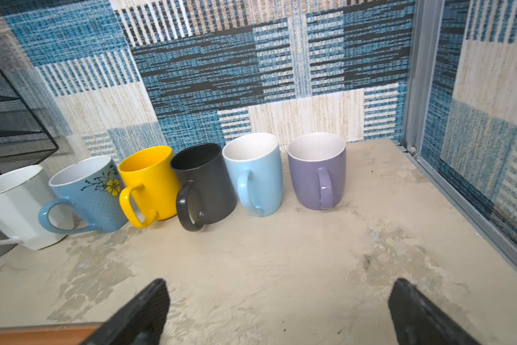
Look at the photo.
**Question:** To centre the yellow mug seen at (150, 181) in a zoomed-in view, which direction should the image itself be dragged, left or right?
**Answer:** right

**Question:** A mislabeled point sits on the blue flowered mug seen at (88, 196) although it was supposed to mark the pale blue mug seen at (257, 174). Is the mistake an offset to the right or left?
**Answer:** left

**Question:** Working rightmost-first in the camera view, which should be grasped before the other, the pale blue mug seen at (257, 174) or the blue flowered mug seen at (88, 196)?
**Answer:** the pale blue mug

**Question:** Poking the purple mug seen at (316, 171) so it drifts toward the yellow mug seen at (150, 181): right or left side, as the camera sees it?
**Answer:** right

